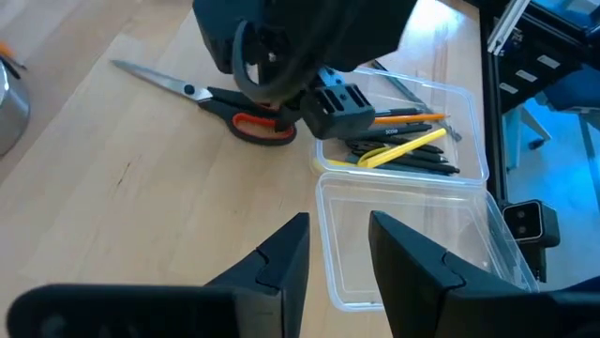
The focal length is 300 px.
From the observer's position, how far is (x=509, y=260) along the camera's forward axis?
34.6 centimetres

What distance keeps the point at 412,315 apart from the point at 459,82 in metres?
0.48

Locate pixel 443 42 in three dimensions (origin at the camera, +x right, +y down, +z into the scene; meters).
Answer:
(0.230, -0.212, 0.491)

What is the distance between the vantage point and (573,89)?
3.930 feet

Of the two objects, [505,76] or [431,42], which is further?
[505,76]

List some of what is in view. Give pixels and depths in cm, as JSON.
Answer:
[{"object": "red-and-black scissors", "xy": [211, 97], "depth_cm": 31.4}]

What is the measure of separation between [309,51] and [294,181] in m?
0.16

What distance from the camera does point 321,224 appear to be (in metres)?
0.30

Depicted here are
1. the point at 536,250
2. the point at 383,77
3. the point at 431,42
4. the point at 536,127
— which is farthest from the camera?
the point at 536,127

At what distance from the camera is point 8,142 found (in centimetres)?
24.0

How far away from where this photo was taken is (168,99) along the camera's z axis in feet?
1.00

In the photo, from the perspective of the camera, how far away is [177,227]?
0.26 metres

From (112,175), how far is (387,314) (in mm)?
261

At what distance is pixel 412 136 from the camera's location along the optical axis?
375 millimetres

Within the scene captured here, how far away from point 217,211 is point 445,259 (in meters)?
0.24

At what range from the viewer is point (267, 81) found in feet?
0.75

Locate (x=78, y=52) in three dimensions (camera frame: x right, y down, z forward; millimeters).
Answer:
(-220, -117, 294)

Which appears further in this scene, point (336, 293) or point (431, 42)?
point (431, 42)
